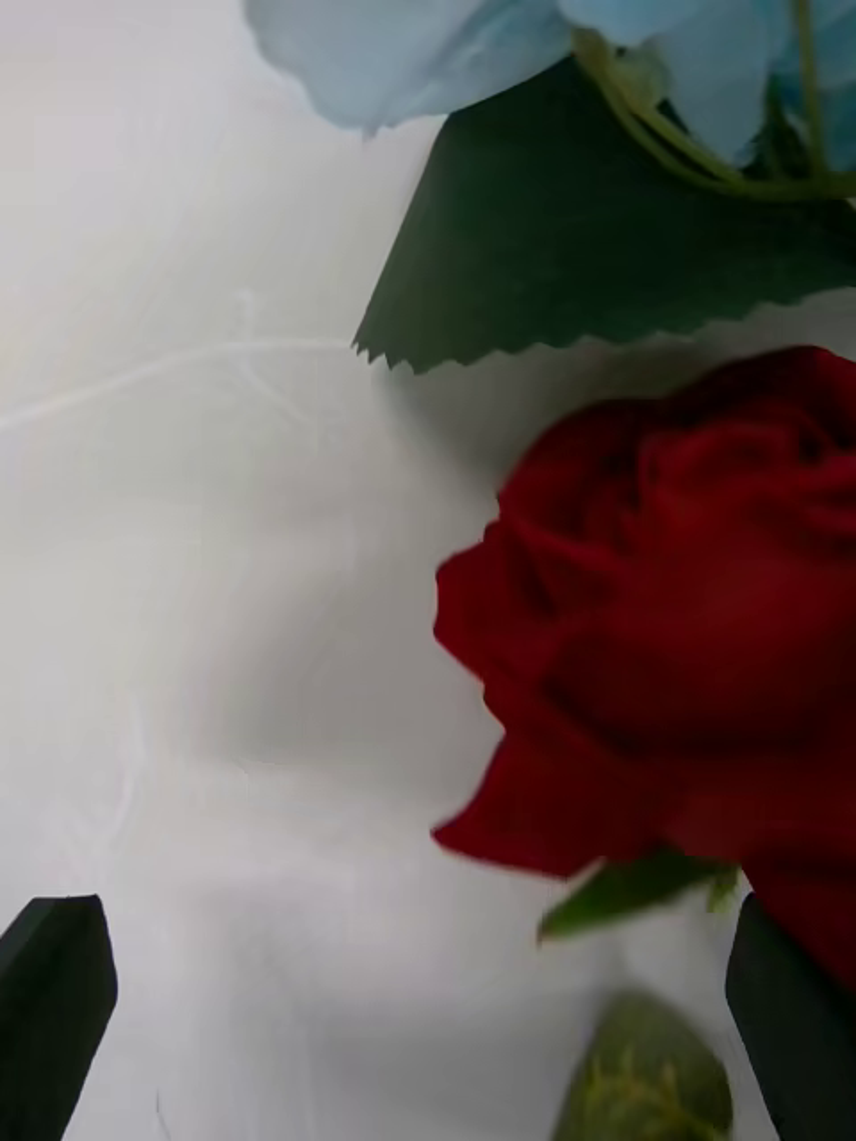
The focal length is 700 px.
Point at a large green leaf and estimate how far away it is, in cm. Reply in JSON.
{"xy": [642, 1067], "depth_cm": 13.3}
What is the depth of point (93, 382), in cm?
13.3
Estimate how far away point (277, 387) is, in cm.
13.1
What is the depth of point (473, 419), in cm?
12.8
